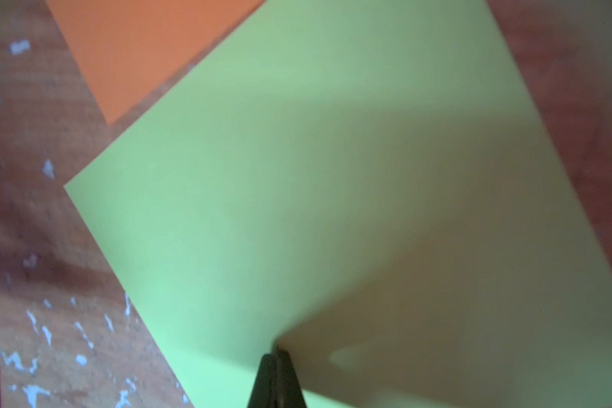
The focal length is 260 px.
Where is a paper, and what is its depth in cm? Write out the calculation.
Pixel: (274, 197)
Opposite edges: (156, 343), (556, 153)
Size in pixels = sqrt((556 - 156)^2 + (343 - 153)^2) = 443 px
Actual size: about 14.8 cm
Depth = focal length * actual size / size in pixels = 260 * 14.8 / 443 = 8.7 cm
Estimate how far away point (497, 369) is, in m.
0.08
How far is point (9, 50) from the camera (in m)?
0.10
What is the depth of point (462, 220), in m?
0.07
